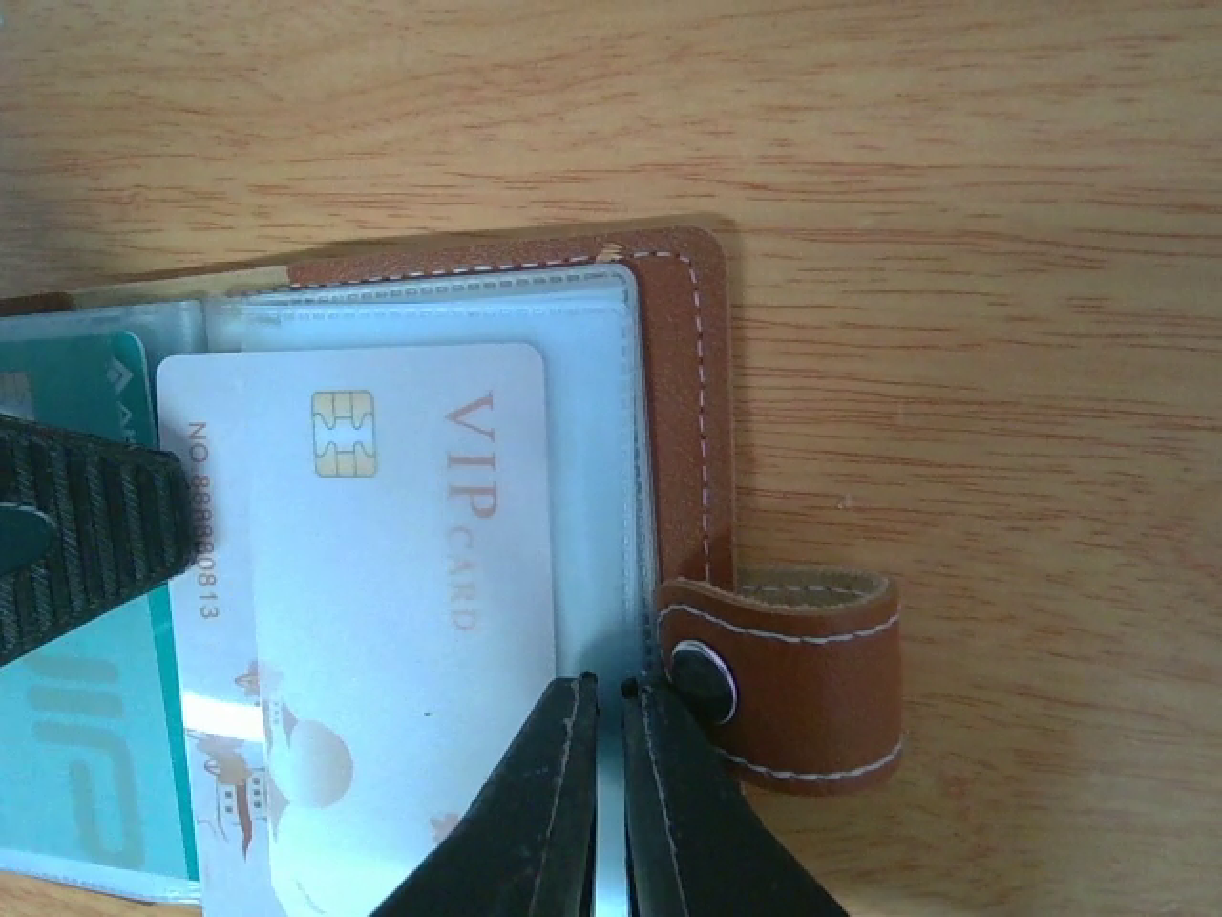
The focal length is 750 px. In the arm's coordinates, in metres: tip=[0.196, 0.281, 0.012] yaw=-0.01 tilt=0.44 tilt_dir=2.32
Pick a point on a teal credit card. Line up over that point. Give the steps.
Teal credit card: at (96, 793)
Where the gripper would land: (610, 719)
Gap right in the image ≈ -0.084 m
Gap up in the image ≈ -0.023 m
Image right, in the arm's axes = (cos(yaw), sin(yaw)) = (cos(-0.01), sin(-0.01)) = (1.000, -0.010)
Image up, in the arm's axes = (-sin(yaw), cos(yaw)) = (0.010, 1.000)
Move = gap right * image right + gap up * image up = -0.084 * (1.000, -0.010) + (-0.023) * (0.010, 1.000) = (-0.084, -0.022) m
Target = tip + move = (0.196, 0.281) + (-0.084, -0.022) = (0.112, 0.259) m
Length of the move = sqrt((-0.084)^2 + (-0.022)^2) = 0.087 m
Lined up already (within 0.02 m)? 0.087 >= 0.02, so no
